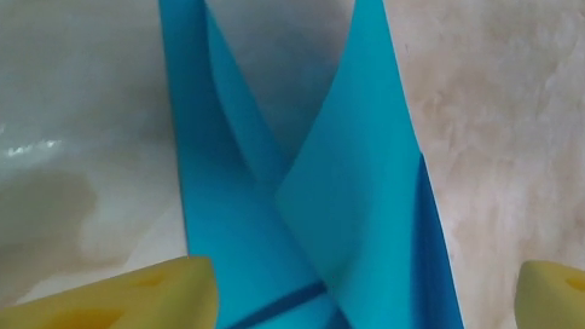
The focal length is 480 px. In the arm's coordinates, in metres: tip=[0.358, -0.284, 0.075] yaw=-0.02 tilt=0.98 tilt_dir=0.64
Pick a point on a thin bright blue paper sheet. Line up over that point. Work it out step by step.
Thin bright blue paper sheet: pixel (342, 318)
Where the gripper would land: (211, 243)
Error right in the image ≈ 0.052 m
Error up in the image ≈ -0.033 m
Image right, in the arm's axes = (cos(yaw), sin(yaw)) = (cos(-0.02), sin(-0.02)) = (1.000, -0.020)
Image up, in the arm's axes = (-sin(yaw), cos(yaw)) = (0.020, 1.000)
Move = error right * image right + error up * image up = 0.052 * (1.000, -0.020) + (-0.033) * (0.020, 1.000) = (0.051, -0.034) m
Target = tip + move = (0.358, -0.284) + (0.051, -0.034) = (0.409, -0.318) m
Length of the move = sqrt(0.051^2 + (-0.034)^2) = 0.061 m
Lined up before moving (within 0.02 m)? 0.061 >= 0.02, so no
